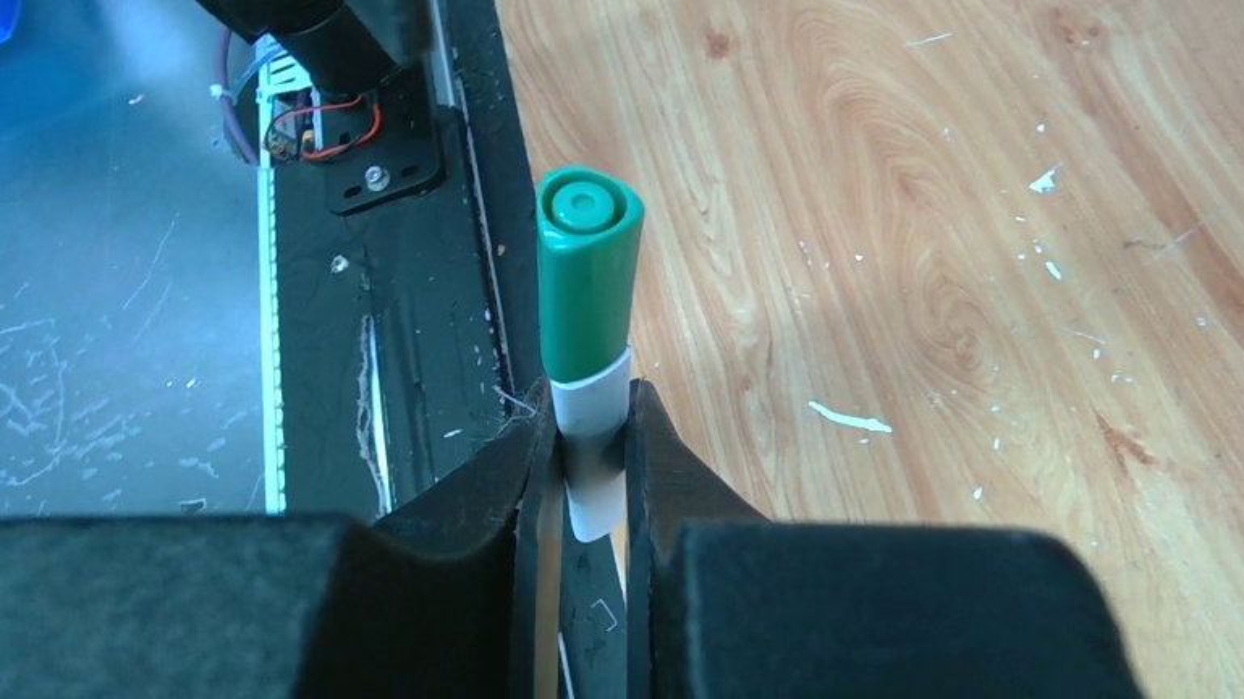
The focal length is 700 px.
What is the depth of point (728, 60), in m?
0.367
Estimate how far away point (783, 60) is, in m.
0.359
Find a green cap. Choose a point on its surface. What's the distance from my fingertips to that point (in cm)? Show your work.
Where the fingertips would meet: at (599, 398), depth: about 14.9 cm
Green cap: at (589, 204), depth: about 7.4 cm
Ahead = object depth - fingertip depth = 7.4 - 14.9 = -7.5 cm
Right of the fingertips: about 0.2 cm
Down from the fingertips: about -3.0 cm
Straight-line distance = sqrt(ahead^2 + right^2 + down^2) = sqrt((-7.5)^2 + 0.2^2 + (-3.0)^2) = 8.1 cm
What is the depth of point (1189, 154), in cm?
29.3
